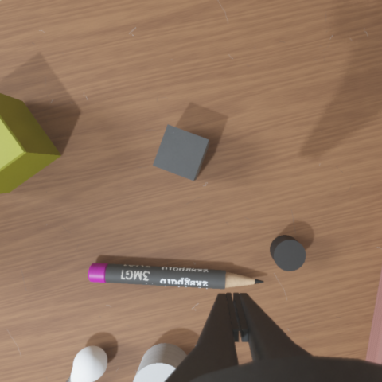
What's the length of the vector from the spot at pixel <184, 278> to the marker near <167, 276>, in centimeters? Approximately 1.1 centimetres
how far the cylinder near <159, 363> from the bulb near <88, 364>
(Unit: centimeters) Approximately 4.7 centimetres
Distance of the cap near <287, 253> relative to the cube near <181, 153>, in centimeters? Approximately 9.2 centimetres
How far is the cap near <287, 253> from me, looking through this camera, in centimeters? Approximately 21.5 centimetres
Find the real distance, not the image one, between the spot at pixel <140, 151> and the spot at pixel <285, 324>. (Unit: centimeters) Approximately 15.6 centimetres
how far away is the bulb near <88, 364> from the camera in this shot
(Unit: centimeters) Approximately 22.6 centimetres
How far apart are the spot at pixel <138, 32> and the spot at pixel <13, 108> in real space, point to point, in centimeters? Approximately 9.3 centimetres
